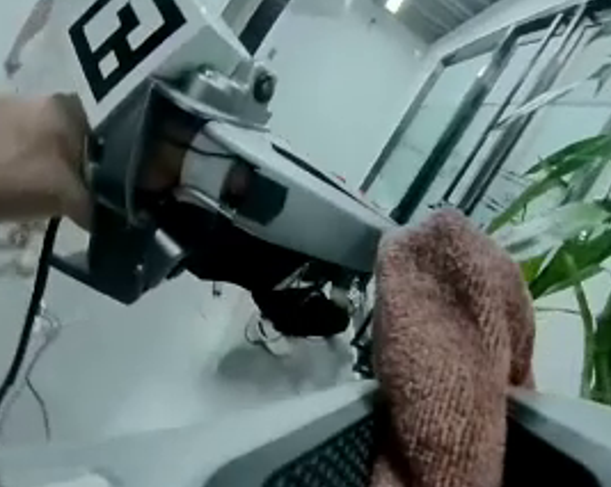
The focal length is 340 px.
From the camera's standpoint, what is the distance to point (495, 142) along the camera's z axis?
162.8 cm

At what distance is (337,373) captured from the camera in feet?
6.84

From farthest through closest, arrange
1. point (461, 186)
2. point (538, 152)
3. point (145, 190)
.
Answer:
1. point (461, 186)
2. point (538, 152)
3. point (145, 190)

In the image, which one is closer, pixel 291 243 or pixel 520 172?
pixel 291 243

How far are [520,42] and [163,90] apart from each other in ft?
8.95

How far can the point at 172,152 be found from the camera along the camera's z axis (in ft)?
0.48

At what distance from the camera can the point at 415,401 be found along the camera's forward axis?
72mm

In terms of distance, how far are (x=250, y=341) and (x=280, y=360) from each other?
7.58 inches

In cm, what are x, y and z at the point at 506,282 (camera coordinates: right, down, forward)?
(5.3, 1.2, 8.2)

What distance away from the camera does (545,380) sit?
0.75 metres

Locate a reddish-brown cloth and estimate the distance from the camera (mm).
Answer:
[440,424], 67 mm

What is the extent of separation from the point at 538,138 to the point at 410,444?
5.686ft

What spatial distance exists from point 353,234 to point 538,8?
2787 millimetres

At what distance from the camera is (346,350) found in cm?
229.9

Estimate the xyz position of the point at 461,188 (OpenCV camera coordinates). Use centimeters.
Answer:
(86.9, -31.0, 180.3)

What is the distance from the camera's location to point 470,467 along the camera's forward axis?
0.06m

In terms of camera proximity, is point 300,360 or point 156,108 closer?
point 156,108

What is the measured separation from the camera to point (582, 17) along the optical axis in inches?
45.69
